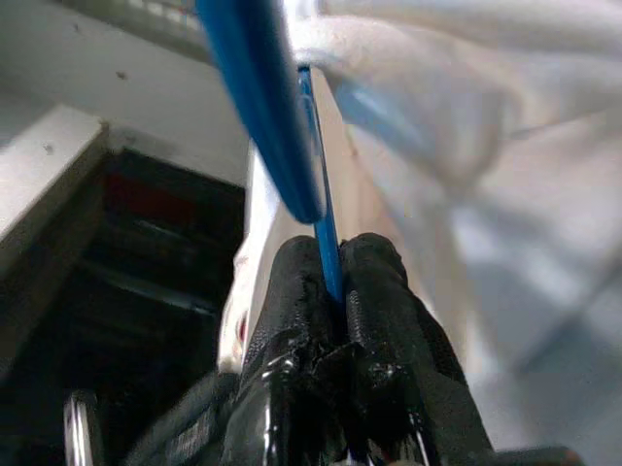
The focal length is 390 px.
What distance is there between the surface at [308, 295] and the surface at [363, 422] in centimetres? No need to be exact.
About 2 centimeters apart.
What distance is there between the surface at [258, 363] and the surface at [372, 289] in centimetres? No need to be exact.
About 2 centimeters apart.
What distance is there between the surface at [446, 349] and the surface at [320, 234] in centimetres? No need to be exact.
About 3 centimeters apart.
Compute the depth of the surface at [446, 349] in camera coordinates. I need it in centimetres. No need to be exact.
Depth: 6 centimeters.
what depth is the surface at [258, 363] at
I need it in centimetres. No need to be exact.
Roughly 6 centimeters.
